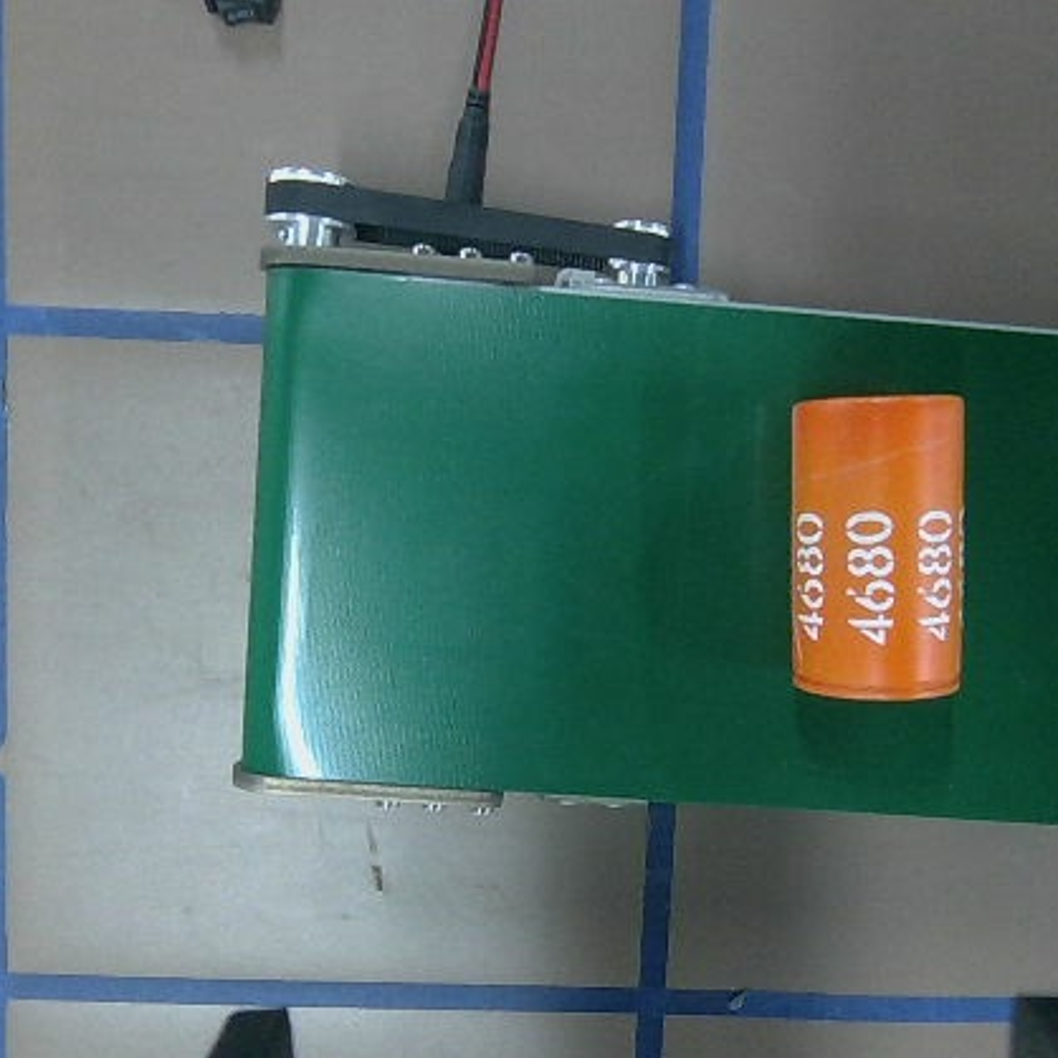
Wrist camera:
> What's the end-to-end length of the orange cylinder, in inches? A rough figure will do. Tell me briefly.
Around 3 in long.
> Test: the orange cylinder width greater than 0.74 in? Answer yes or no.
yes
